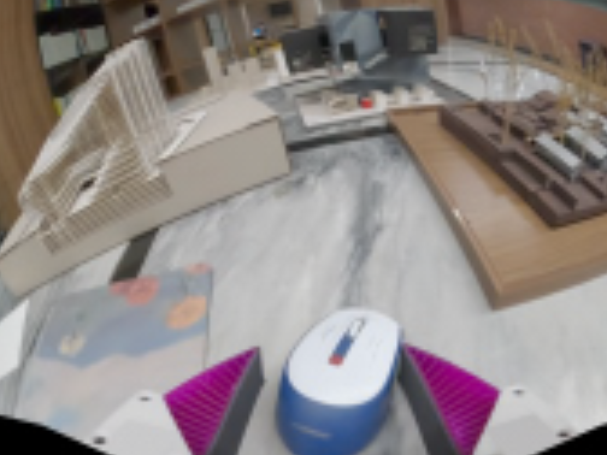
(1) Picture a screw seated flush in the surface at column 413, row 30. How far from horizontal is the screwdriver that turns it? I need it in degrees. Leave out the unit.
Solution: 4
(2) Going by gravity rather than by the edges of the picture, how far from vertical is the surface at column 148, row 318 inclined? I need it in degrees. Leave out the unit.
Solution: 89
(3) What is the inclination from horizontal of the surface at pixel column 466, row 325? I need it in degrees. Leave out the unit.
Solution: 0
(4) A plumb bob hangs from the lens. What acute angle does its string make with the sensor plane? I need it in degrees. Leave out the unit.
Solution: 36
